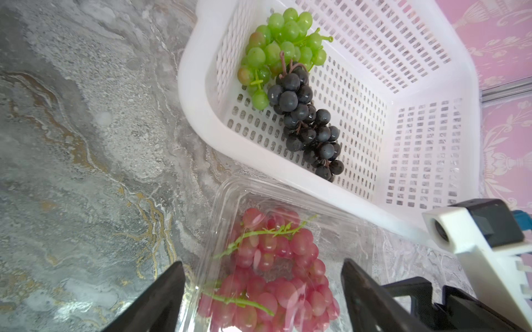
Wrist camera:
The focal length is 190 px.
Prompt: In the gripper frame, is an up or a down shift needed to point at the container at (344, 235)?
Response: Down.

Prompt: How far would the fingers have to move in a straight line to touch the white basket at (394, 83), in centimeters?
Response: 37.4 cm.

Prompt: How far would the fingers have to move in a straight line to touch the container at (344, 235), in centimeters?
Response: 22.1 cm.

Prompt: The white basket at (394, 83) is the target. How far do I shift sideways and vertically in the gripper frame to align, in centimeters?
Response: Right by 23.0 cm, up by 5.7 cm.

